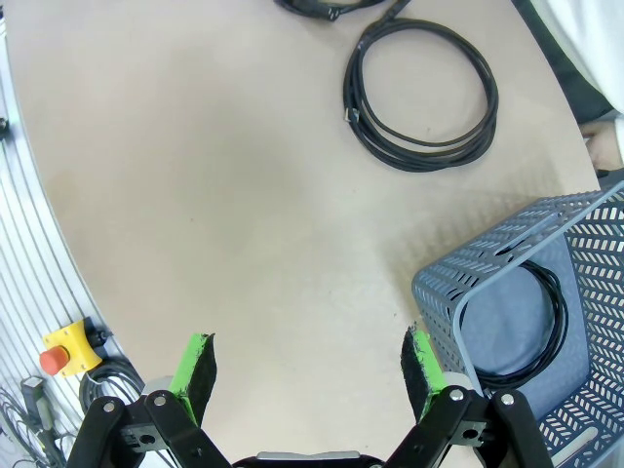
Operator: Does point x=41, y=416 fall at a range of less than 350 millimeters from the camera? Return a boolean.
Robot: false
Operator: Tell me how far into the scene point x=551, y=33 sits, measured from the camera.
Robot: 297 millimeters or so.
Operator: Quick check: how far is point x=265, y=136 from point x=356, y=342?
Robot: Roughly 222 millimeters.
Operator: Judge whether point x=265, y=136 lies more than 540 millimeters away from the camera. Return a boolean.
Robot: false
